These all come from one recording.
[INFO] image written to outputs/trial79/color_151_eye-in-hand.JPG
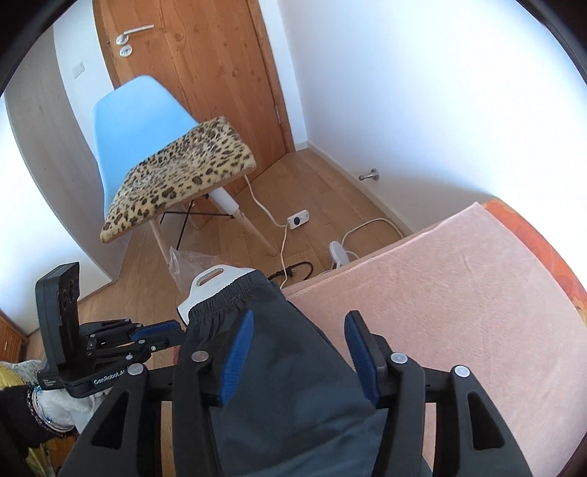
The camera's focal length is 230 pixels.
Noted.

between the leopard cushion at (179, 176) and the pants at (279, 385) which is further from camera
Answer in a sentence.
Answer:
That's the leopard cushion.
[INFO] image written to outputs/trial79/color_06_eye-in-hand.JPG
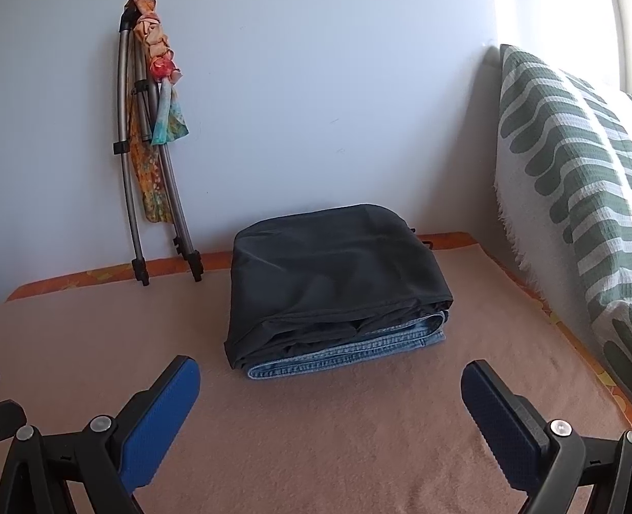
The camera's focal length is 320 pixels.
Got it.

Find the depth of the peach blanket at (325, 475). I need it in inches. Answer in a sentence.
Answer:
That's 8.7 inches.
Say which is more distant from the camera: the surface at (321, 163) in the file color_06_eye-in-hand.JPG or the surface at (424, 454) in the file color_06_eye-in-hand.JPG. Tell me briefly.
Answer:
The surface at (321, 163) in the file color_06_eye-in-hand.JPG, by depth.
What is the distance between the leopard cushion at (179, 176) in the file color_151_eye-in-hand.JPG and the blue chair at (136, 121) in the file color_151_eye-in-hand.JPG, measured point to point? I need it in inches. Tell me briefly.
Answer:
About 17.8 inches, straight-line.
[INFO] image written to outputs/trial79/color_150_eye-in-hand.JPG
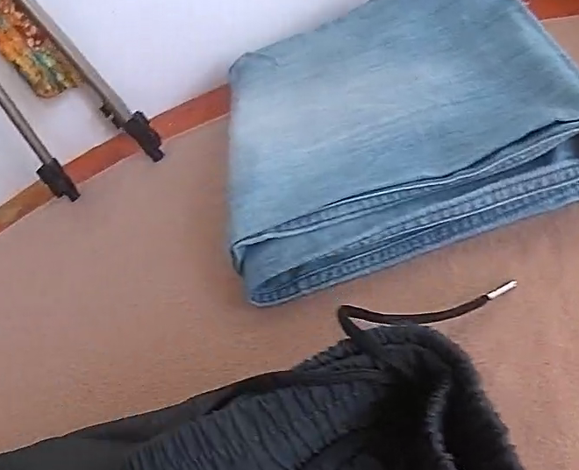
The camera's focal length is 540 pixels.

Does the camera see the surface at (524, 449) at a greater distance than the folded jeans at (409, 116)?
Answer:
no
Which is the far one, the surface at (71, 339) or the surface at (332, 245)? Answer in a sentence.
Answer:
The farther one is the surface at (71, 339).
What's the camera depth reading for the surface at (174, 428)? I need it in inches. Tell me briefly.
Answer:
Depth: 9.9 inches.
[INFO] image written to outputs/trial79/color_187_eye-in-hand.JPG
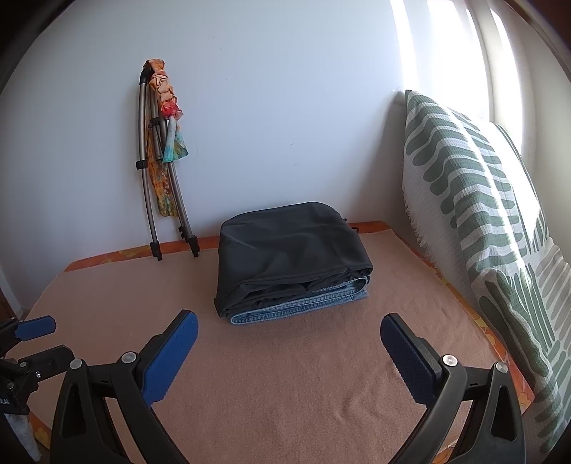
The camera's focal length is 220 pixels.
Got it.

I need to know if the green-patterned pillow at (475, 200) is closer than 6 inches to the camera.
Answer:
no
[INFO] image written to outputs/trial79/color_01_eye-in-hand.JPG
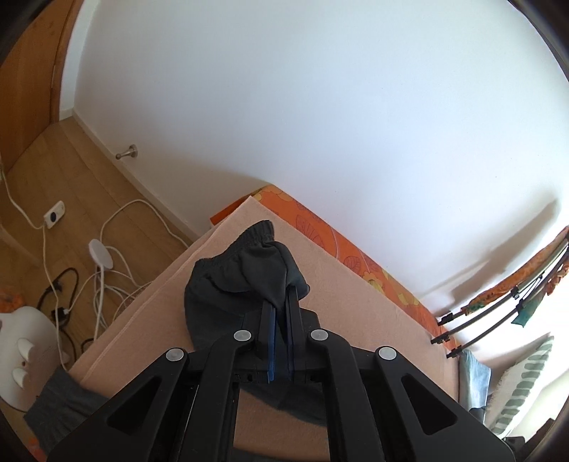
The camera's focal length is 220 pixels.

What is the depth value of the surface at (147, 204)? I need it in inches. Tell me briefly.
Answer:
About 25.2 inches.
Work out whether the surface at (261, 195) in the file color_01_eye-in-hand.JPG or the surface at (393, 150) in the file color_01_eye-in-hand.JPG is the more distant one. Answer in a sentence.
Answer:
It's the surface at (261, 195) in the file color_01_eye-in-hand.JPG.
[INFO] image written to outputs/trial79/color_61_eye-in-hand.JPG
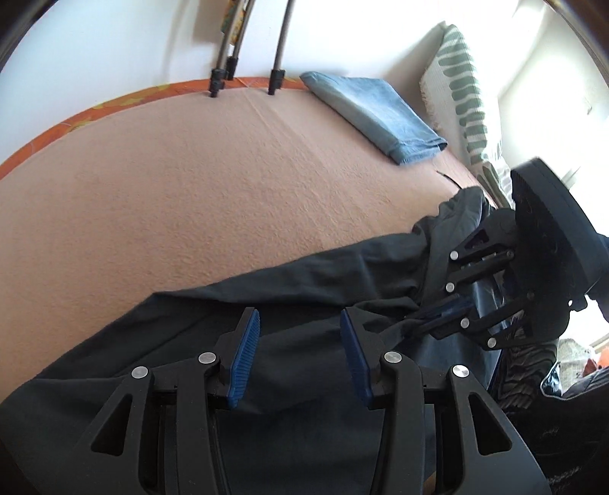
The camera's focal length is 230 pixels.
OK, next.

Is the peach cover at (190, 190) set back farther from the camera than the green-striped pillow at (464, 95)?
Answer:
no
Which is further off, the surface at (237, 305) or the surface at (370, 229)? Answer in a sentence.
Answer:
The surface at (370, 229) lies farther out.
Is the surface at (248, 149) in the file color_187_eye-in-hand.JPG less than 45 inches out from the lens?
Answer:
yes
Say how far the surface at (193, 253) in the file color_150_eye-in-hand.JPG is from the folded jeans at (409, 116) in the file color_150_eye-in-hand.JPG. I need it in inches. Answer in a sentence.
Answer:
It comes to 7.0 inches.
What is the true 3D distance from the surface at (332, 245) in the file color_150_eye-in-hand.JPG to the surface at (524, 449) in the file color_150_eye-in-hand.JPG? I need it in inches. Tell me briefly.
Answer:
roughly 5.7 inches
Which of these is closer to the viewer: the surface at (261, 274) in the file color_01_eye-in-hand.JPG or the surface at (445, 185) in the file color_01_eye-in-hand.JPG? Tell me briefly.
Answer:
The surface at (261, 274) in the file color_01_eye-in-hand.JPG.
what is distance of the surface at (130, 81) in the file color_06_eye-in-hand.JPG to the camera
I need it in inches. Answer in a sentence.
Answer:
I'd say 15.7 inches.
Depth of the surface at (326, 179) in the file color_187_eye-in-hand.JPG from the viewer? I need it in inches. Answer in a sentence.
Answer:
That's 23.0 inches.
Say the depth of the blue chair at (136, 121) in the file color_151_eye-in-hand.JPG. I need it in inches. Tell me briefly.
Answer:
About 20.9 inches from the camera.
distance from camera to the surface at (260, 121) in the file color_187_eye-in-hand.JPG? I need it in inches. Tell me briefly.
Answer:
19.2 inches, roughly.
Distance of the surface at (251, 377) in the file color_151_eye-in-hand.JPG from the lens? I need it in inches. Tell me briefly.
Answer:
Close to 7.4 inches.
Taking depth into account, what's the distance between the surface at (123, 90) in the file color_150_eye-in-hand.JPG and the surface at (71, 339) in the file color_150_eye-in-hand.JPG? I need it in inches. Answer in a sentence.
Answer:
The distance is about 12.2 inches.
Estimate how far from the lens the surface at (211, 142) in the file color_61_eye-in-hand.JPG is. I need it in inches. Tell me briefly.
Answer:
9.2 inches or so.
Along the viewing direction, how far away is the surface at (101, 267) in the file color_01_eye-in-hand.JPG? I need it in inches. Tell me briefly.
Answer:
About 15.8 inches.
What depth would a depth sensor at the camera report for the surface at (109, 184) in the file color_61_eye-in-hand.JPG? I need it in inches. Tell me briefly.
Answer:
Estimated at 6.6 inches.
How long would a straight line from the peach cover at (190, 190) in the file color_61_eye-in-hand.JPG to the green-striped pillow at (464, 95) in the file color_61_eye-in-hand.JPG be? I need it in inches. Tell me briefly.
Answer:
Roughly 32.1 inches.
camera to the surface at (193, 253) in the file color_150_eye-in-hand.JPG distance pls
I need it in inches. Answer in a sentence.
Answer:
I'd estimate 15.3 inches.
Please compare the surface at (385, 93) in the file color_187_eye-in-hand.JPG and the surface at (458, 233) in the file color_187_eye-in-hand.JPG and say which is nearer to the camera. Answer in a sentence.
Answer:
The surface at (458, 233) in the file color_187_eye-in-hand.JPG is closest.
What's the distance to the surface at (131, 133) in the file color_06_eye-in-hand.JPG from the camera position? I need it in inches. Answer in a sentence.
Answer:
That's 17.0 inches.
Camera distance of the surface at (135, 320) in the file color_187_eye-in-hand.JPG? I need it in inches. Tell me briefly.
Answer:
Estimated at 12.4 inches.
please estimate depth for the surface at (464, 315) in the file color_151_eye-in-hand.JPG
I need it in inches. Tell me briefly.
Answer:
Estimated at 7.5 inches.
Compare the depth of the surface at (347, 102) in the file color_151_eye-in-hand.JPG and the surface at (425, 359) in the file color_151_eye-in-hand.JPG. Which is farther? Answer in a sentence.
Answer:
My answer is the surface at (347, 102) in the file color_151_eye-in-hand.JPG.
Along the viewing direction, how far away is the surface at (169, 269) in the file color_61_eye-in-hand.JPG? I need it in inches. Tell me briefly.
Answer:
Maybe 6.0 inches.
